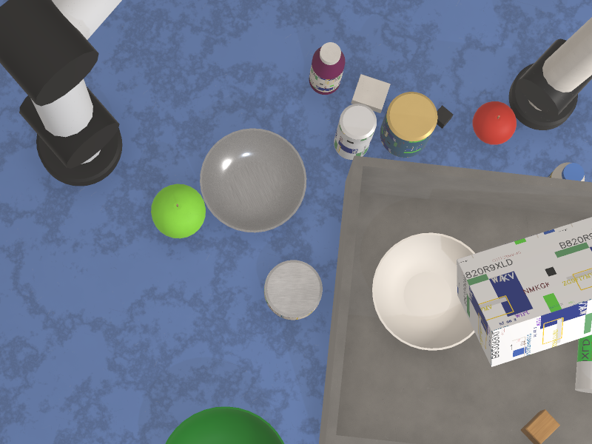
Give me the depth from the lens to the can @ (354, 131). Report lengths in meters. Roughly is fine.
Somewhere near 2.2 metres.
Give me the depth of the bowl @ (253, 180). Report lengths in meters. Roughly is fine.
Somewhere near 2.3 metres.
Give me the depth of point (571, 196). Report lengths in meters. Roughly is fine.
Somewhere near 2.2 metres.
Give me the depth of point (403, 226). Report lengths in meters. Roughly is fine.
Somewhere near 2.3 metres.
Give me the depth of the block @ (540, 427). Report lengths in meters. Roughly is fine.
Somewhere near 2.2 metres.
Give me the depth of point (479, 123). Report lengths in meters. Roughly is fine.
Somewhere near 2.3 metres.
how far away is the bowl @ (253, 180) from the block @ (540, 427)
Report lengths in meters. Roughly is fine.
Around 0.6 metres.
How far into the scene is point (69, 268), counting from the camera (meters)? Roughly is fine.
2.2 metres or so.
